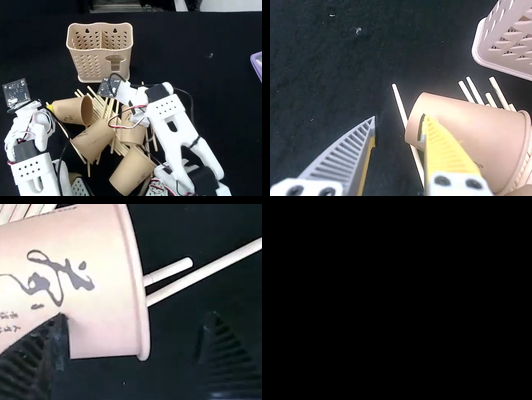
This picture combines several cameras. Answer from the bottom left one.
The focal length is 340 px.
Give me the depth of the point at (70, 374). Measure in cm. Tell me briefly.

The depth of the point at (70, 374) is 21.3 centimetres.

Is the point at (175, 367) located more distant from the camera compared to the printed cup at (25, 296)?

yes

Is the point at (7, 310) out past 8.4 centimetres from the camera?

yes

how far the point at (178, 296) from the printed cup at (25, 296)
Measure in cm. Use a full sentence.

The actual distance between the point at (178, 296) and the printed cup at (25, 296) is close to 10.0 centimetres.

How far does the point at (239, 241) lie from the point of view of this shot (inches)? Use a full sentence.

Looking through the camera, the point at (239, 241) is about 7.8 inches away.

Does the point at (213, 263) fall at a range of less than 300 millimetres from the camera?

yes

